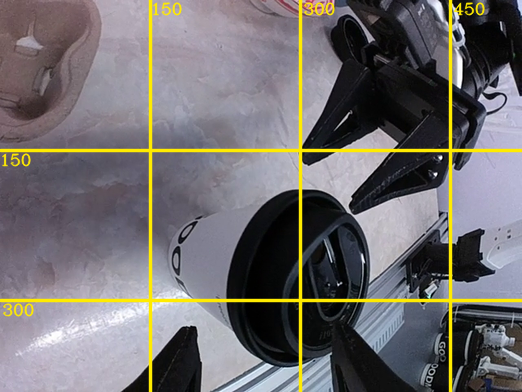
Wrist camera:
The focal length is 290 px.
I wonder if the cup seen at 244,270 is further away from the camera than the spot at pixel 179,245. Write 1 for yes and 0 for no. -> 0
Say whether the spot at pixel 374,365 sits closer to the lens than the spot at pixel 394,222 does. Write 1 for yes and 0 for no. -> 1
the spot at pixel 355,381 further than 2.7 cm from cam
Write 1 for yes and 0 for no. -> 1
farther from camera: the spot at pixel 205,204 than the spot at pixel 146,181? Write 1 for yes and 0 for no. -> 1
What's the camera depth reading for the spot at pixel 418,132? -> 14.5 cm
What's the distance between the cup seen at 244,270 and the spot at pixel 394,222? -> 39.4 cm
